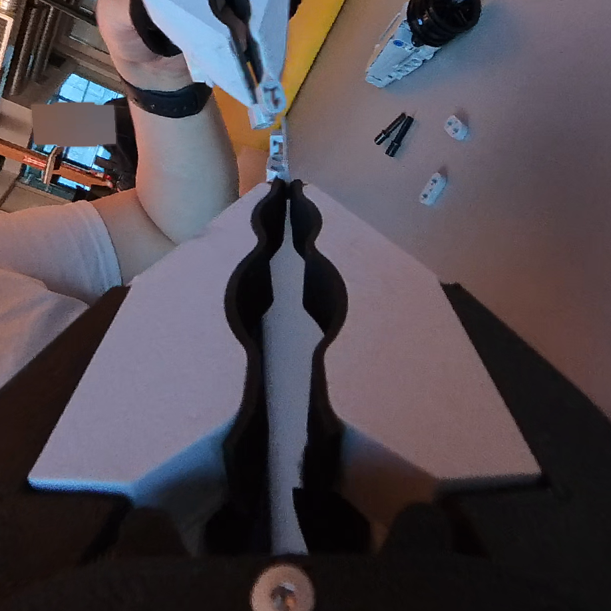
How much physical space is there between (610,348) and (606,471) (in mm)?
89

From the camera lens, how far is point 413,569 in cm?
5.7

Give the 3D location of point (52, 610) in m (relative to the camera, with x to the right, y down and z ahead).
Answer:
(-0.023, 0.027, 0.054)

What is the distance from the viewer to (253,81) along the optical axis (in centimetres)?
18.6

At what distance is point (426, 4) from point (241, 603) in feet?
0.86

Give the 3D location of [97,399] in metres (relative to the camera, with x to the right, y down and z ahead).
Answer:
(-0.029, 0.012, 0.077)

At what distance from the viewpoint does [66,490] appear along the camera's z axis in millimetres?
67

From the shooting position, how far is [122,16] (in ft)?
0.90

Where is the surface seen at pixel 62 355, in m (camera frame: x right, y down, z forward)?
(-0.037, 0.007, 0.083)

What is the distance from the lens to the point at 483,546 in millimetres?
63

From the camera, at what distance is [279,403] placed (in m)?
0.33

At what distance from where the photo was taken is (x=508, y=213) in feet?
0.64

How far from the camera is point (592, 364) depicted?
0.493ft

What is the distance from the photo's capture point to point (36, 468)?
6.9 centimetres
